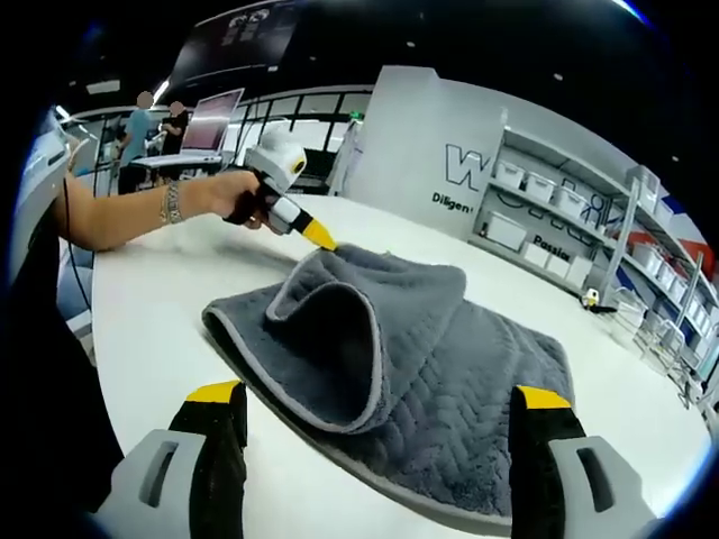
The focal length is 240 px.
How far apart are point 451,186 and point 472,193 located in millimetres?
266

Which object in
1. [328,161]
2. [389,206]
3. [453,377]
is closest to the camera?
[453,377]

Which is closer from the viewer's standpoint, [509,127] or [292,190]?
[509,127]

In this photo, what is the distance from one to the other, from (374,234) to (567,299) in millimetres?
835

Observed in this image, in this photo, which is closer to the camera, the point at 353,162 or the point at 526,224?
the point at 526,224

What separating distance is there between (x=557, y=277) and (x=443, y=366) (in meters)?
2.28

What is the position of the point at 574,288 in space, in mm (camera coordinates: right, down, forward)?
(1922, 83, 1645)

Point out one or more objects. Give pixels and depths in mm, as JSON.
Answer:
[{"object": "towel", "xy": [427, 382], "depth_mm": 183}]

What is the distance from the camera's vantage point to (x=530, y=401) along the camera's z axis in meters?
0.08

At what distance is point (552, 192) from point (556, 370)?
92.42 inches

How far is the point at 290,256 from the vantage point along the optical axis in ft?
1.18

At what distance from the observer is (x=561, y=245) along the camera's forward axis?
207.9 centimetres

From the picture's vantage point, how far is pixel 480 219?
7.884ft

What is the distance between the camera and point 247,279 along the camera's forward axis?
0.26 meters

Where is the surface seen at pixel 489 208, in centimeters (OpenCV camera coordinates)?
(133.3, -81.0, 238.9)

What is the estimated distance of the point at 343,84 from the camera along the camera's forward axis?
3046 millimetres

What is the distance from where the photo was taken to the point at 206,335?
16.1 cm

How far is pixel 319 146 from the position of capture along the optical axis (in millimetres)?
3639
